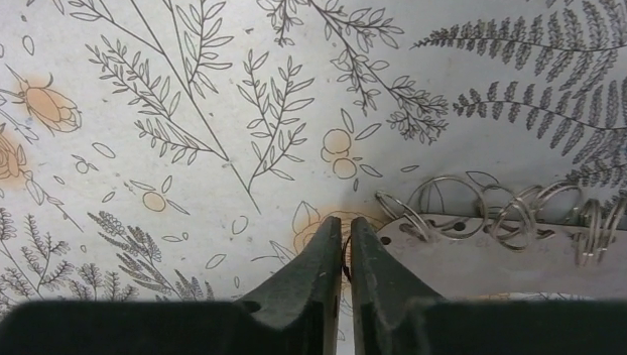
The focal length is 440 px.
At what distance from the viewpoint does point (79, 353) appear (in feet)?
0.11

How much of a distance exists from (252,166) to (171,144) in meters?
0.03

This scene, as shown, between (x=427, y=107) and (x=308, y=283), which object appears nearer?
(x=308, y=283)

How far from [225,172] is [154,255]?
59mm

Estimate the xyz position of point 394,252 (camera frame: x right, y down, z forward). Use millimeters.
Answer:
(30, 28, 159)

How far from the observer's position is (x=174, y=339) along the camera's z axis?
0.108ft

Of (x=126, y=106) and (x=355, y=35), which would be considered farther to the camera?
(x=126, y=106)

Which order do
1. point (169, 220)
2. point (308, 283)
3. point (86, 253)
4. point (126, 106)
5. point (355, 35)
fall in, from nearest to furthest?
1. point (308, 283)
2. point (355, 35)
3. point (126, 106)
4. point (169, 220)
5. point (86, 253)

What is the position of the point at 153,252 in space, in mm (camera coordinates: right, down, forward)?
(-66, 31, 188)

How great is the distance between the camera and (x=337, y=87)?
0.13 m

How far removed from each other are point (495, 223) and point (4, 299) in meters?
0.23

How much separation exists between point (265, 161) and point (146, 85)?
0.147 feet

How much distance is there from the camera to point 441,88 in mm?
125

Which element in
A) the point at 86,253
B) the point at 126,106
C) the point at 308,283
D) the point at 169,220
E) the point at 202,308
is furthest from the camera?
the point at 86,253

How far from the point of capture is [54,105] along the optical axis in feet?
0.51

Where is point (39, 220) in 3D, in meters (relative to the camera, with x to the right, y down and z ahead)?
(-0.113, 0.018, 0.188)

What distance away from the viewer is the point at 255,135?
5.76 inches

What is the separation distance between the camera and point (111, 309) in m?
0.04

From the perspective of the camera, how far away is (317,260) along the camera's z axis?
10.1cm

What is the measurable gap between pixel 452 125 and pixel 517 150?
0.02 m

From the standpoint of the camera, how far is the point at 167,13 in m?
0.13

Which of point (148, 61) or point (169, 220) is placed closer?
point (148, 61)
